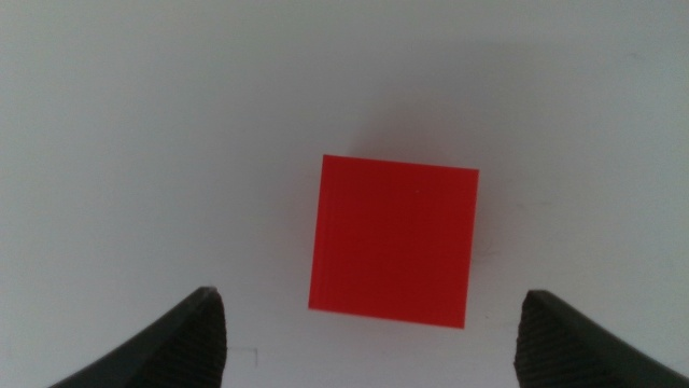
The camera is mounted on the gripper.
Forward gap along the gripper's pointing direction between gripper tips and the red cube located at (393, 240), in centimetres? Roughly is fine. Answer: 4 centimetres
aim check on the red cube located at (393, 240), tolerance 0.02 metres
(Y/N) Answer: Y
